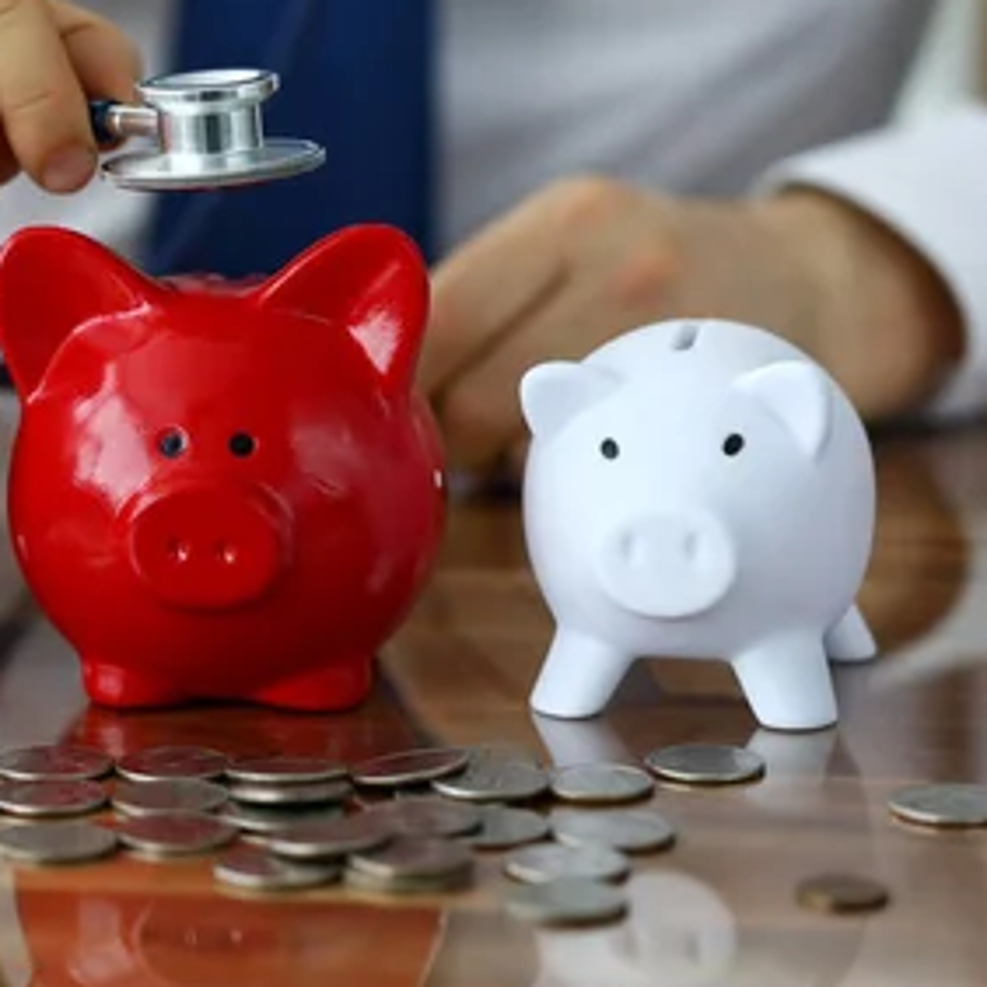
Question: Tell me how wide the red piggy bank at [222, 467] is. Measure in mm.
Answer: 87mm

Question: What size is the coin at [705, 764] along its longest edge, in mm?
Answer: 24mm

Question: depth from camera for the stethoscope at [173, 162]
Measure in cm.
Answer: 81.4cm

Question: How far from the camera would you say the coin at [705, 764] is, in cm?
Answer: 76.7cm

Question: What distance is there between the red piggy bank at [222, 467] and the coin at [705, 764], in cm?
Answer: 11.2cm

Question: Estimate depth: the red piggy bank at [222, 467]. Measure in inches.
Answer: 31.3in

